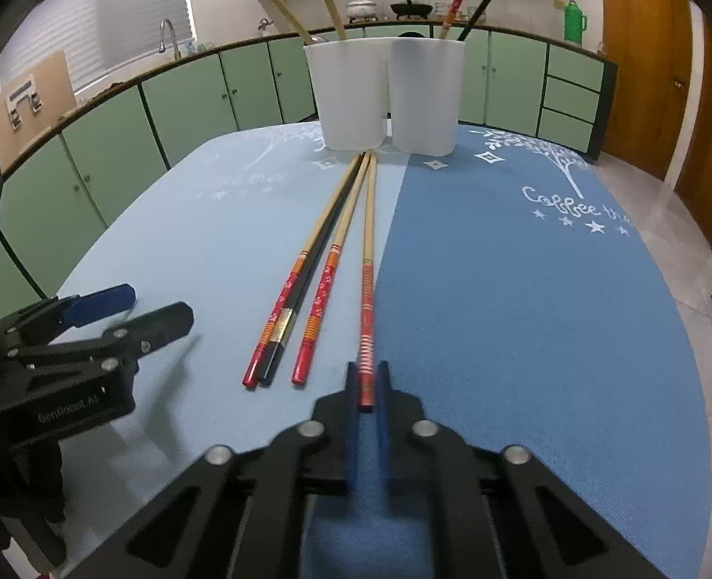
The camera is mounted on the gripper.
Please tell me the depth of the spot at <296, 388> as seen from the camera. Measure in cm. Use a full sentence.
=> The camera sees the spot at <296, 388> at a depth of 12.5 cm.
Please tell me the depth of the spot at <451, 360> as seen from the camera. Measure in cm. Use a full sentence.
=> The camera sees the spot at <451, 360> at a depth of 12.6 cm.
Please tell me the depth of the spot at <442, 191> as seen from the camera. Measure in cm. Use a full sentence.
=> The camera sees the spot at <442, 191> at a depth of 21.9 cm.
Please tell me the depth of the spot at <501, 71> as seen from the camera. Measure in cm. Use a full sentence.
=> The camera sees the spot at <501, 71> at a depth of 129.1 cm.
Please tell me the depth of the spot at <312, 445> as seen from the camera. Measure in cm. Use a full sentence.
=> The camera sees the spot at <312, 445> at a depth of 7.3 cm.
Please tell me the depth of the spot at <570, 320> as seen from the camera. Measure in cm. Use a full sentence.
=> The camera sees the spot at <570, 320> at a depth of 13.0 cm.
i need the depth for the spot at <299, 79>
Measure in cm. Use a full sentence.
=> The camera sees the spot at <299, 79> at a depth of 175.6 cm.
